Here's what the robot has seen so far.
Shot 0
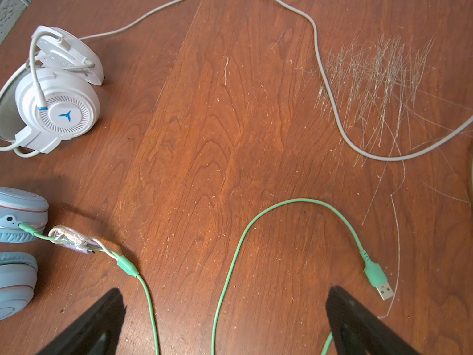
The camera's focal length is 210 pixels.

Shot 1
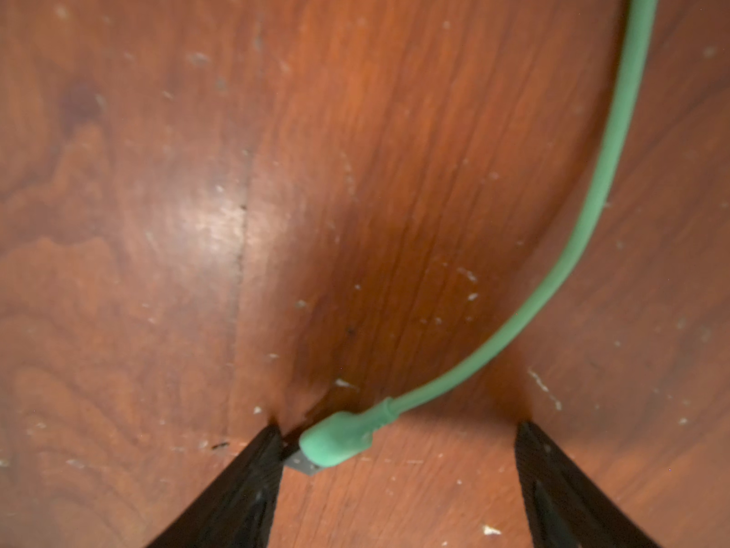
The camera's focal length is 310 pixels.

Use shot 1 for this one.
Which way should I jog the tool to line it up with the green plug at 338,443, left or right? That's left.
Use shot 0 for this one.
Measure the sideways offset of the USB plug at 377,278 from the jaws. Looks like 149 mm right.
